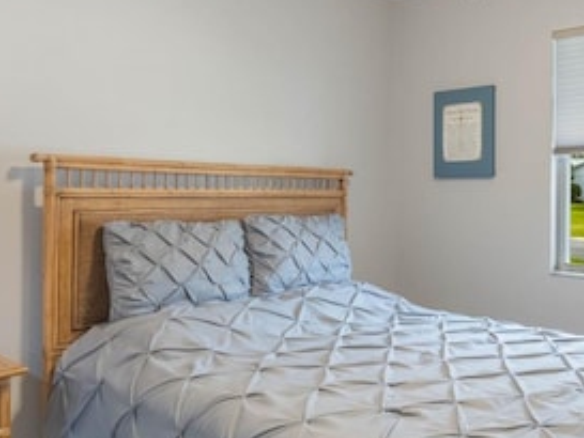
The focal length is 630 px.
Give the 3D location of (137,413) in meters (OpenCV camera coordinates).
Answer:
(-0.46, 0.62, 2.19)

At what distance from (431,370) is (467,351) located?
0.26 m

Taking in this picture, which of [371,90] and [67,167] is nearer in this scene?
[67,167]

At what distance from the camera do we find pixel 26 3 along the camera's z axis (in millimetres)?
2826

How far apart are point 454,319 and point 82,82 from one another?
1933mm

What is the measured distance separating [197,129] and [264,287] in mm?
903

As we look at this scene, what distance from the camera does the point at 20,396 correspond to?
9.53 ft

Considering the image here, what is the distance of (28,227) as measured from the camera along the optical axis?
2871 mm

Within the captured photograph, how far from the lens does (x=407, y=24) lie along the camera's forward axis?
4.12 metres

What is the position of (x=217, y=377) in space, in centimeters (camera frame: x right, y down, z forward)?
(-21, 49, 208)

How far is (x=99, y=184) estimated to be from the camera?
9.72 ft

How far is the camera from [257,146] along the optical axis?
140 inches

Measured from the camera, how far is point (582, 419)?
1556 millimetres

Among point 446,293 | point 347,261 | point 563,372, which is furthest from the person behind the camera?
point 446,293

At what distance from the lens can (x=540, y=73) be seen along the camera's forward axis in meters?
3.37

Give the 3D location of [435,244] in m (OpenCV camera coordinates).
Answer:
(0.93, 0.16, 3.98)

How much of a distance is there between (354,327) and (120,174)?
126 centimetres

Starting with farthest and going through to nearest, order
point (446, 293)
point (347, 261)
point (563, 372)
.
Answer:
point (446, 293), point (347, 261), point (563, 372)

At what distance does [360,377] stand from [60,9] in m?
2.04

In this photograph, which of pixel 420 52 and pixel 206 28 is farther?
pixel 420 52

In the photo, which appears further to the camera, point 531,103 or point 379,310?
point 531,103

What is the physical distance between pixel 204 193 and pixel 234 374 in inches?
51.5

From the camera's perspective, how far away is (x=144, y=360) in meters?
2.33
